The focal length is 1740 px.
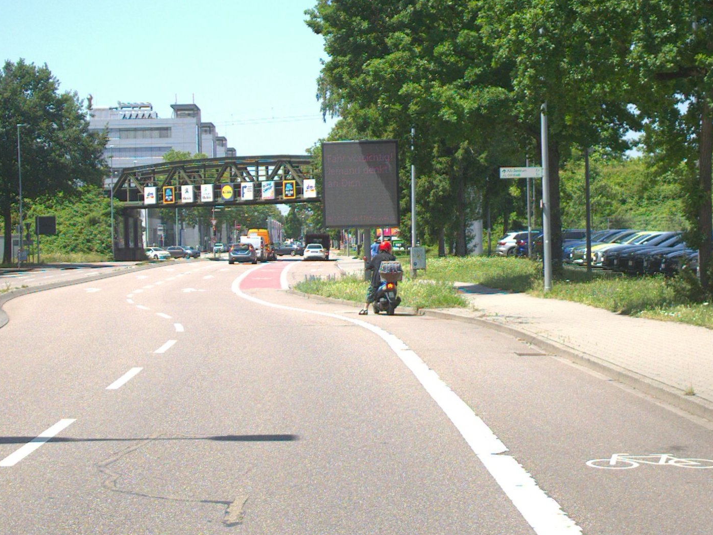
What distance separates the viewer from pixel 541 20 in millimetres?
29451

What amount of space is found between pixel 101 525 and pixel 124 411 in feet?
20.5

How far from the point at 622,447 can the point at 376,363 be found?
9.03 m

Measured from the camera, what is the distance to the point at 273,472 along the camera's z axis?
1150 centimetres

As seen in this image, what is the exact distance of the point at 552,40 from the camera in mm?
29196

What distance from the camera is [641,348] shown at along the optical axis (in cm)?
2233

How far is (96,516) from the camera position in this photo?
971 cm

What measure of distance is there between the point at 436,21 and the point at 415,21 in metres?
0.63

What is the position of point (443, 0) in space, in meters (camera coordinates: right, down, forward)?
(2.35, -7.18, 47.07)

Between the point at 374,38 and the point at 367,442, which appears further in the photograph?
the point at 374,38

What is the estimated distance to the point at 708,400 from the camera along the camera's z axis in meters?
15.3

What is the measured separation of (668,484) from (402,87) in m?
35.7

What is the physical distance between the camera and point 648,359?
20373mm

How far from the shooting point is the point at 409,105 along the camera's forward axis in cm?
4722

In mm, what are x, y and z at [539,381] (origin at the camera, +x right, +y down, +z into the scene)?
(1976, 1220, 18829)

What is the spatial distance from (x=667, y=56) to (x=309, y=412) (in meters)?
14.4

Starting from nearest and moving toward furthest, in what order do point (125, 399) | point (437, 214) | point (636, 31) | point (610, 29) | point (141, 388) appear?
point (125, 399) → point (141, 388) → point (610, 29) → point (636, 31) → point (437, 214)

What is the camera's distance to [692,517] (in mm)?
9629

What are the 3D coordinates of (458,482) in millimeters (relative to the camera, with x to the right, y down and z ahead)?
(645, 1354, 11055)

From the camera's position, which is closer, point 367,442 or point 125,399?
point 367,442

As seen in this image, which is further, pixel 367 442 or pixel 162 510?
pixel 367 442

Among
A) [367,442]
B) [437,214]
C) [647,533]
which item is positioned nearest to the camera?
[647,533]

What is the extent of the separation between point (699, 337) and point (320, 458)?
40.8 feet
